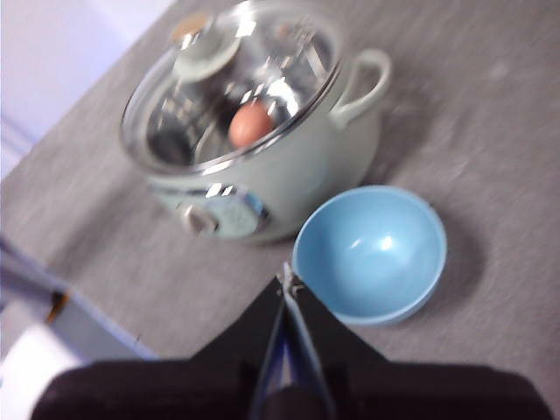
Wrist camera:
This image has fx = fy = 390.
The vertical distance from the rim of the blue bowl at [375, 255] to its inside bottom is 2.0 in.
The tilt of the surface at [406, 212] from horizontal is 70°.
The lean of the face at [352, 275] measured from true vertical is 78°.
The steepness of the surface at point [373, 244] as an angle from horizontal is 25°.
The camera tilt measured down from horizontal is 48°.
